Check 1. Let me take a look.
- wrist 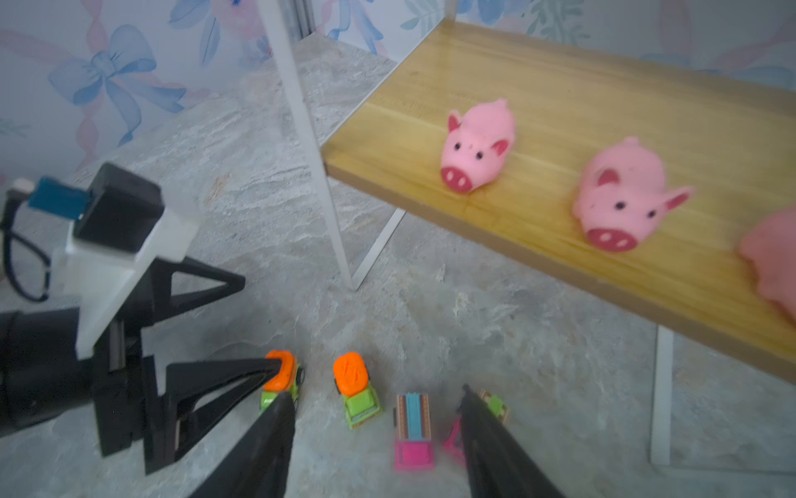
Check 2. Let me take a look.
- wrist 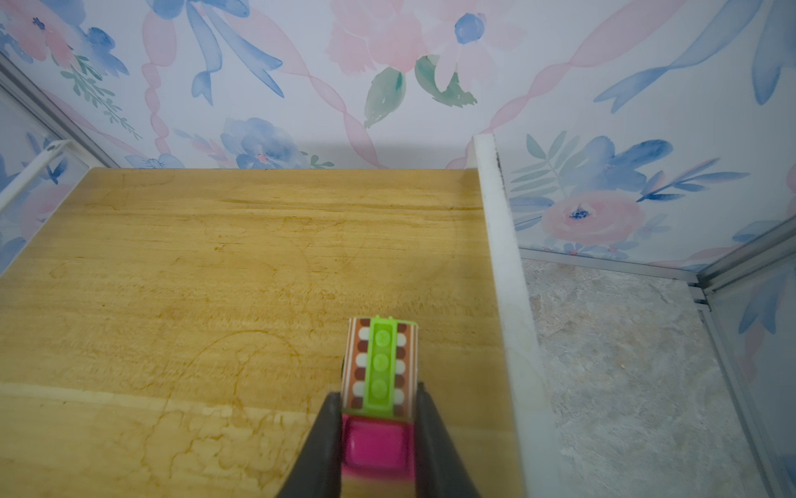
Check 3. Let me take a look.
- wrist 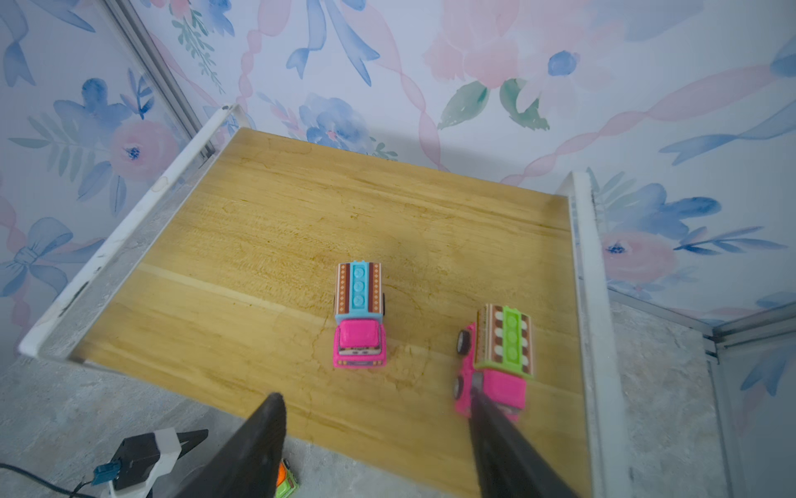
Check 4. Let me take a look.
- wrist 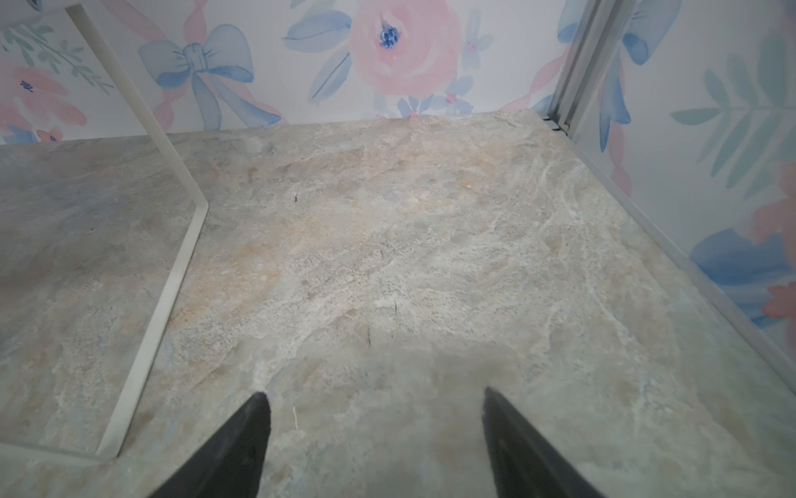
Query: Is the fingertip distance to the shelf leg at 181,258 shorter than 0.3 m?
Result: yes
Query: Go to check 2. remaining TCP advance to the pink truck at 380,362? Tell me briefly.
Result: Looks like 0.008 m.
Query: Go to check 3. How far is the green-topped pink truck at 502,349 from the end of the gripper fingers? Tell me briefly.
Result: 0.072 m away.
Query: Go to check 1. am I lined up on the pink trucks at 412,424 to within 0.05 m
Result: no
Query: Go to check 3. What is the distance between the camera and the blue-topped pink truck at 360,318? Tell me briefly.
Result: Maybe 0.143 m.
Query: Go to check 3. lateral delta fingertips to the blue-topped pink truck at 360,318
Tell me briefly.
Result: Close to 0.007 m left.
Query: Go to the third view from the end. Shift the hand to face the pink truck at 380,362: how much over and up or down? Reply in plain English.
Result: 0.002 m right and 0.011 m up to line up with the pink truck at 380,362.
